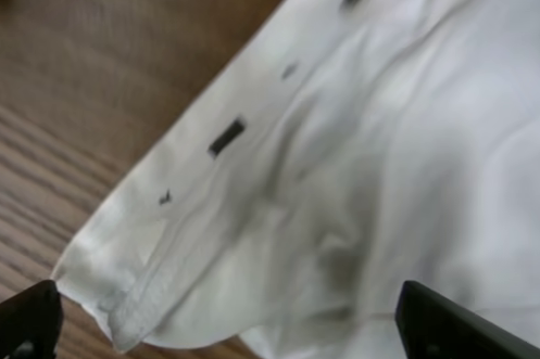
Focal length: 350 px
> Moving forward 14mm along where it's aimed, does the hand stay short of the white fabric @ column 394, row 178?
Yes
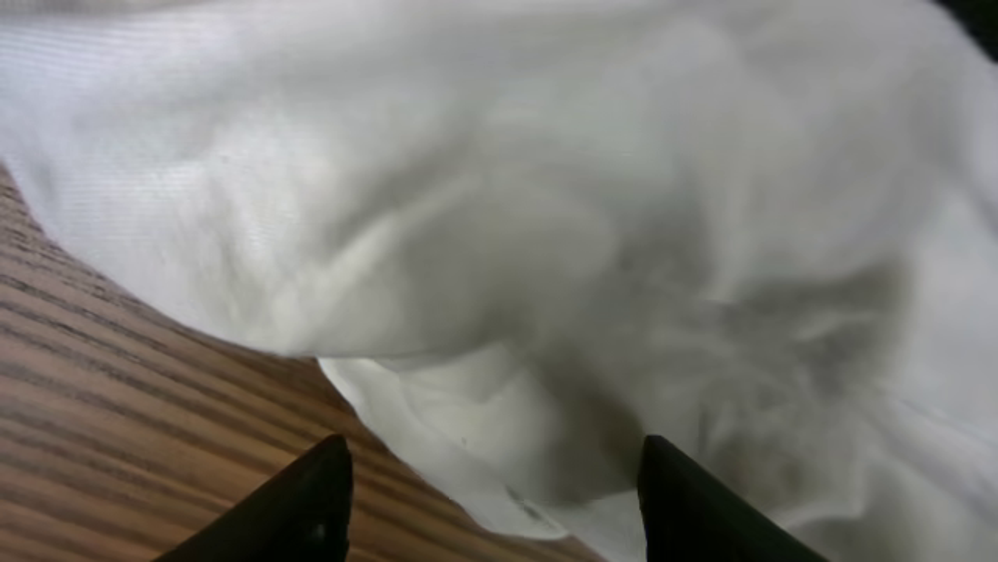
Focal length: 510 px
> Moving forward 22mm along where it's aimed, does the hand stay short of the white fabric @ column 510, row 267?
No
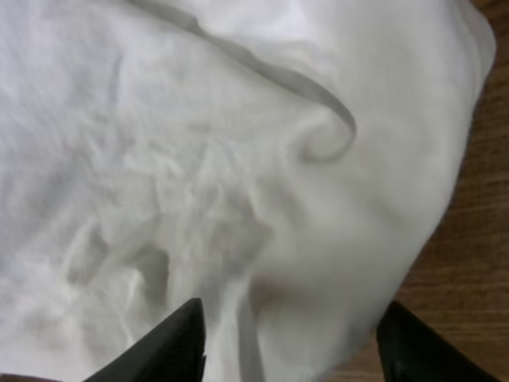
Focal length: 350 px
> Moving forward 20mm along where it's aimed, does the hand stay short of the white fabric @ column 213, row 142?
Yes
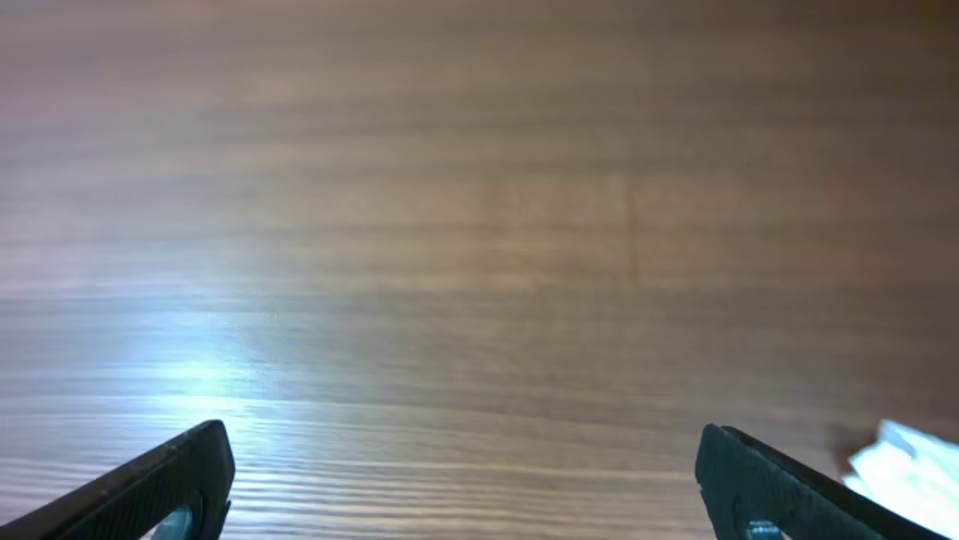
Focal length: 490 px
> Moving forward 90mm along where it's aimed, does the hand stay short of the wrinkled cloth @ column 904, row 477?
Yes
